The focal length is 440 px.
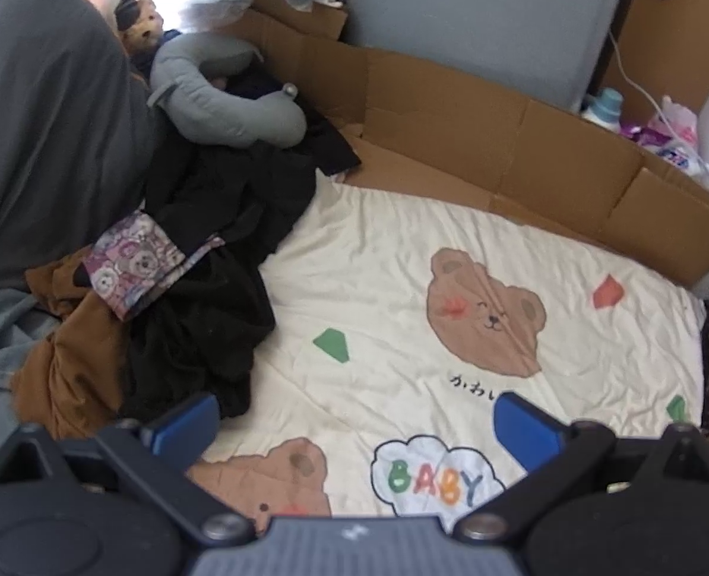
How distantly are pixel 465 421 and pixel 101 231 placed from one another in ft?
1.954

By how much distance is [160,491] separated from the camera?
67mm

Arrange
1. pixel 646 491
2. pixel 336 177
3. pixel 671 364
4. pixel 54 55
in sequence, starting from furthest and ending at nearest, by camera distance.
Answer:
pixel 336 177, pixel 671 364, pixel 54 55, pixel 646 491

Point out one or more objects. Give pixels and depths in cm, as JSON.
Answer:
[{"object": "dark grey pillow", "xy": [3, 142], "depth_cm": 40.5}, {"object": "grey neck pillow", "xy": [222, 101], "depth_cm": 59.6}]

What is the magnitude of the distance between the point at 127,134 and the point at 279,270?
12.43 inches

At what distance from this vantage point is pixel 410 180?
2.596 ft

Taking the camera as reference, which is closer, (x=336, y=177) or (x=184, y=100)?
(x=184, y=100)

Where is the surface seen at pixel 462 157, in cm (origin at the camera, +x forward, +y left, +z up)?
(76.5, -19.8, 24.0)

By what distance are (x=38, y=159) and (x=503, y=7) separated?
0.702 m

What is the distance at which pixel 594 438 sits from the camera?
0.281 feet

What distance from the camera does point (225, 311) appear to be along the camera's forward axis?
51.6 centimetres

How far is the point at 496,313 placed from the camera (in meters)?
0.625

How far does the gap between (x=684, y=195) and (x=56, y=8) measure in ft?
3.138

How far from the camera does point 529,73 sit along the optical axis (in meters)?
0.617

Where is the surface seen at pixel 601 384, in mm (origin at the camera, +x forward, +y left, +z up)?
(568, -366, -143)

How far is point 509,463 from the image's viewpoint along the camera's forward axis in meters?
0.510

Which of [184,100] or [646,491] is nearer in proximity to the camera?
[646,491]

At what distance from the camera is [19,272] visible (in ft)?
1.570
